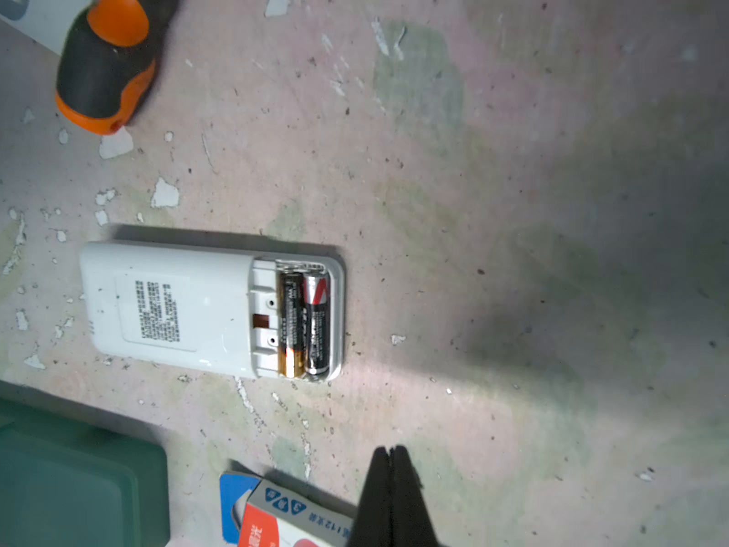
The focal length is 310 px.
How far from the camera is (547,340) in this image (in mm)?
118

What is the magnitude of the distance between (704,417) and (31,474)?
1.057 ft

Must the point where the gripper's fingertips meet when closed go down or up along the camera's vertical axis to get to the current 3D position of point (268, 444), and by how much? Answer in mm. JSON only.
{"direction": "down", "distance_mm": 30}

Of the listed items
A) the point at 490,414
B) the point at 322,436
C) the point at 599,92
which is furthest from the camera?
the point at 322,436

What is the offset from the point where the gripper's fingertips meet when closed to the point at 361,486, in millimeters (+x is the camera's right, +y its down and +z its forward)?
(-8, 46, 59)

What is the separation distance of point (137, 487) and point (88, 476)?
2.4 centimetres

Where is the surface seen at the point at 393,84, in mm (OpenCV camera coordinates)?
(12, -68, 122)

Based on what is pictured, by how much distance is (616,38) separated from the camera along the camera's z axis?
100 mm

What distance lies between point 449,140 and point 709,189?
8.9cm

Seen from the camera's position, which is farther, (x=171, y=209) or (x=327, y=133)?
(x=171, y=209)

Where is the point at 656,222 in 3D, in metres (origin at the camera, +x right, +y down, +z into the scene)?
(0.104, -0.017, 0.103)

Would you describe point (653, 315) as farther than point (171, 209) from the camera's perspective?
No

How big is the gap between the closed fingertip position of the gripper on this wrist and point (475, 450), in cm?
6.3

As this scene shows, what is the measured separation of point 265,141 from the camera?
0.140 m

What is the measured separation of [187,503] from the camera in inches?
7.27

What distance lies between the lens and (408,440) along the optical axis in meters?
0.141

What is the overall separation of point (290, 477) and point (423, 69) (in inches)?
7.45

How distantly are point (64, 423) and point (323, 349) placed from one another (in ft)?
0.595

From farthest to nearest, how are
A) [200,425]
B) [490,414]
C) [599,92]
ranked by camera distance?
[200,425] → [490,414] → [599,92]

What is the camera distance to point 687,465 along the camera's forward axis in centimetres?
10.9

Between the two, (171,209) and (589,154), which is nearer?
(589,154)

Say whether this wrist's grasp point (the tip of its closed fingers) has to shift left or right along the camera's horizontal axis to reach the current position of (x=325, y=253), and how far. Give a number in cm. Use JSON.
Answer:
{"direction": "left", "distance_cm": 2.3}

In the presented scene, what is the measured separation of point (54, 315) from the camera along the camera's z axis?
0.626 feet

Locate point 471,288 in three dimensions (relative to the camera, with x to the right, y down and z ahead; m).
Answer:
(0.044, 0.006, 0.124)

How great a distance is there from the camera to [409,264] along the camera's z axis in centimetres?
13.0

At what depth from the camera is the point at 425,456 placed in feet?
0.457

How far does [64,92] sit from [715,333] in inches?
10.39
